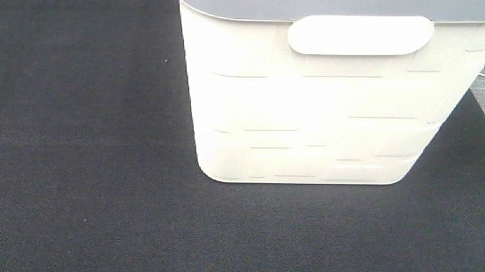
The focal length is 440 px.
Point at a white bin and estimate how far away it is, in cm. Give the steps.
Location: (319, 105)
Endpoints: (189, 92), (465, 92)
Size in pixels = 465 − 189 = 276 px
Physical size ≈ 20.1 cm
Distance from the camera = focal length × physical size / size in pixels = 440 × 20.1 / 276 = 32.0 cm
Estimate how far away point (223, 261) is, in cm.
36.5
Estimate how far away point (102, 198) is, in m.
0.404
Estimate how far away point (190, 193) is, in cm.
40.9
